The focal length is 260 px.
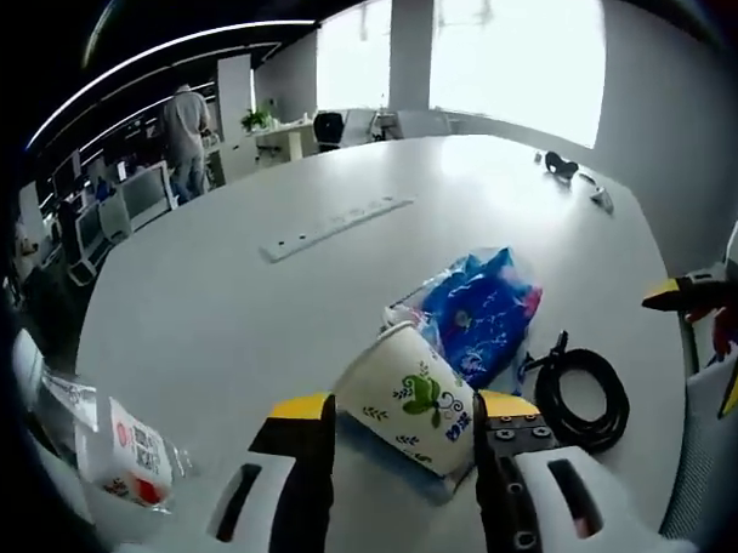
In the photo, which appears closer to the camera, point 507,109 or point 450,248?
point 450,248

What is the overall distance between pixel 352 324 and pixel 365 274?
0.079 meters

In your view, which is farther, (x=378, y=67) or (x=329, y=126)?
(x=378, y=67)

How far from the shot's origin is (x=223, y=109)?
145.17 inches

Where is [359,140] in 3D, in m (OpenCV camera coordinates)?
(-0.117, -1.334, 2.263)

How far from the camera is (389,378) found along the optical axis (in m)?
0.122

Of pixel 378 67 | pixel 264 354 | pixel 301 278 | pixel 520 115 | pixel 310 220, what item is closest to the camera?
pixel 264 354

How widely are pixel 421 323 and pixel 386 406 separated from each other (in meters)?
0.071

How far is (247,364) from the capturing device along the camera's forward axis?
8.55 inches

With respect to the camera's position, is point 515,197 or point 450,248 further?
point 515,197

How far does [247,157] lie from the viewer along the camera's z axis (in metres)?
2.524

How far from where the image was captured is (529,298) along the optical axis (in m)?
0.209

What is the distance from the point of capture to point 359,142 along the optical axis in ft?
7.479

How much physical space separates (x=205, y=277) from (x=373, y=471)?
1.119ft

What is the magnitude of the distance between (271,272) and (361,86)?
3.601 meters

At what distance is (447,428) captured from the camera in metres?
0.112

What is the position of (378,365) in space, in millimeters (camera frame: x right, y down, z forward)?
(4, 45, 125)

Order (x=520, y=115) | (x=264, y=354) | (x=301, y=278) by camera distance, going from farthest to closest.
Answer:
(x=520, y=115) → (x=301, y=278) → (x=264, y=354)

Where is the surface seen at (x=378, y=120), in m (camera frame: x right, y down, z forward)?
(0.055, -1.649, 2.358)

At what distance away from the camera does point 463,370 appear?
175 mm

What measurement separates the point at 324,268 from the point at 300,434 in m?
0.262

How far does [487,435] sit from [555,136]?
2397 mm

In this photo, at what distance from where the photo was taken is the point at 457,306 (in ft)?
0.674
